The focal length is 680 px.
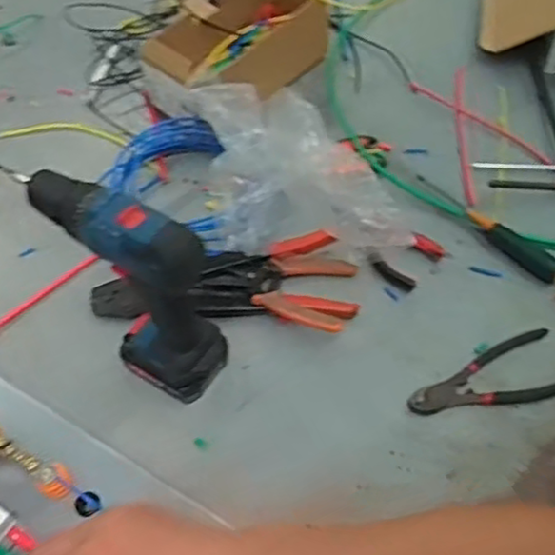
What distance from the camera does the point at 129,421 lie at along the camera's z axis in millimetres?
620

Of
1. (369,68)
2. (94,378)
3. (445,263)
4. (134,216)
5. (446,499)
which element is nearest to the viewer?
(134,216)

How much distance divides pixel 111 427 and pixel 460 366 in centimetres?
33.5

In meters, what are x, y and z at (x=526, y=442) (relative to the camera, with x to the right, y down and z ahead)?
(0.228, 0.150, 0.605)

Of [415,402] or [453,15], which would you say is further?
[453,15]

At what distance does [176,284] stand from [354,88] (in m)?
0.47

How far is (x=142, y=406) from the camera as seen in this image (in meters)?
0.63

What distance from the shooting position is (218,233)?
71.2 cm

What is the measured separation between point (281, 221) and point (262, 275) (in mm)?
60

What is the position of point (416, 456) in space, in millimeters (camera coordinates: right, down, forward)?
(126, 163, 602)

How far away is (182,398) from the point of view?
0.64 m

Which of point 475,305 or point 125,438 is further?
point 475,305

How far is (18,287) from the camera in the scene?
73.0cm

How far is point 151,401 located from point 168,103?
1.213ft

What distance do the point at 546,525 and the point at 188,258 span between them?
0.998 ft

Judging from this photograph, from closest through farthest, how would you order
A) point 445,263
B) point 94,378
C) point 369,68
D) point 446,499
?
point 446,499, point 94,378, point 445,263, point 369,68

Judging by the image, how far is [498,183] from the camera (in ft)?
2.59

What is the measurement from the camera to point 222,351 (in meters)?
0.65

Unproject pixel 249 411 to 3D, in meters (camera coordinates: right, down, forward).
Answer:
(-0.026, 0.128, 0.636)

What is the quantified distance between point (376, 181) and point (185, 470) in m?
0.34

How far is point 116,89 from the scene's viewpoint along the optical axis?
0.88 meters

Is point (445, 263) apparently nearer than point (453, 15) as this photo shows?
Yes

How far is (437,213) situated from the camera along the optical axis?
0.75 meters
